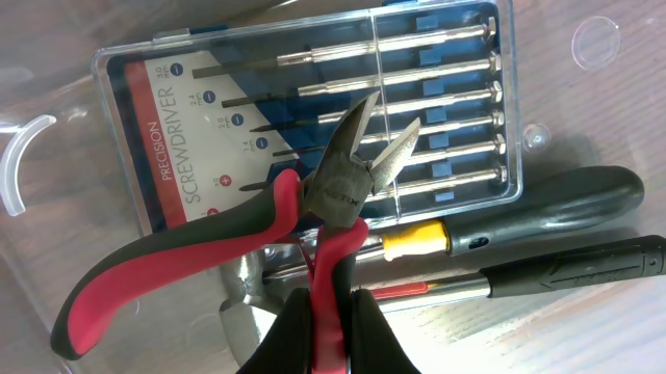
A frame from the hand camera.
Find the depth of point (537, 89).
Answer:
135 mm
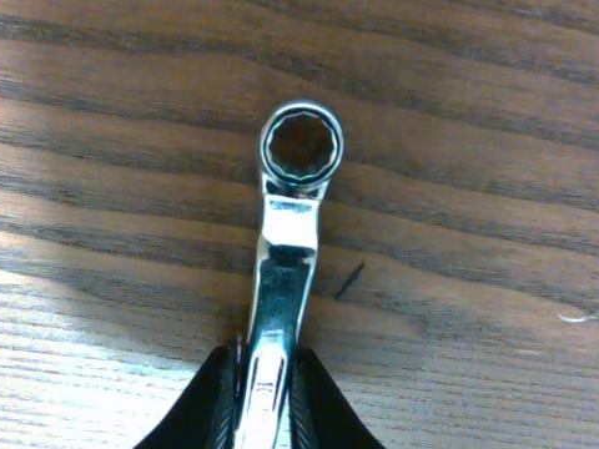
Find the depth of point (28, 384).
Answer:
96 mm
